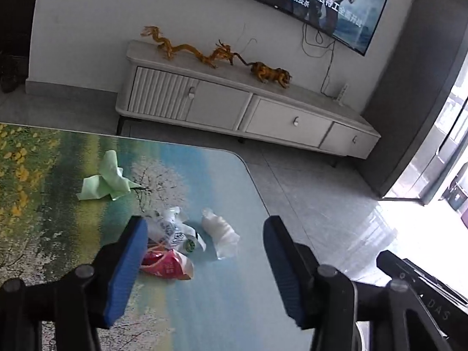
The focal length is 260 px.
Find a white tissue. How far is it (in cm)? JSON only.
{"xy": [214, 225], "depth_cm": 34.1}
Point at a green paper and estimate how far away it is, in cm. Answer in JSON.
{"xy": [109, 181], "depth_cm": 32.7}
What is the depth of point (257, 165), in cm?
144.6
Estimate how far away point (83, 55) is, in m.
1.229
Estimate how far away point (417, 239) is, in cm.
138.3
